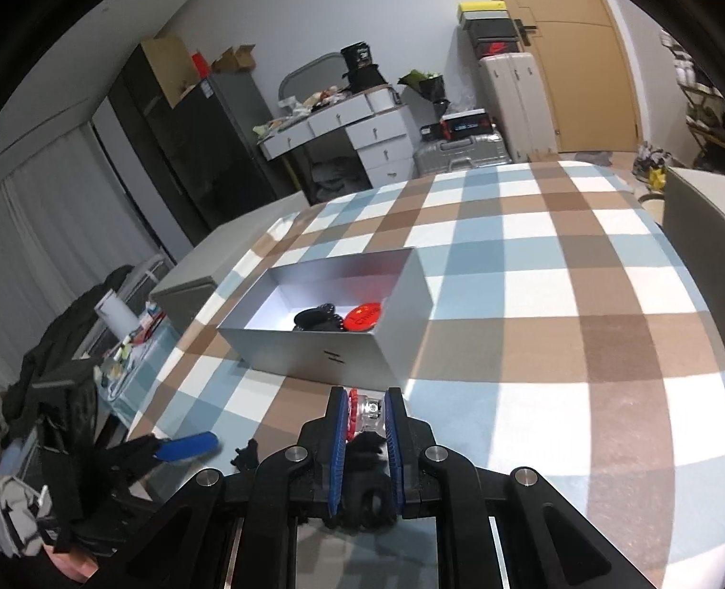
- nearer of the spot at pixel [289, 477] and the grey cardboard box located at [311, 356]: spot at pixel [289, 477]
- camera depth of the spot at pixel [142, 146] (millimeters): 1915
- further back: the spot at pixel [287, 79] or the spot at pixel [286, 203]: spot at pixel [287, 79]
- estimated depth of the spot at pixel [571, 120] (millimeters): 1381
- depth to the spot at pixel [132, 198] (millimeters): 2322
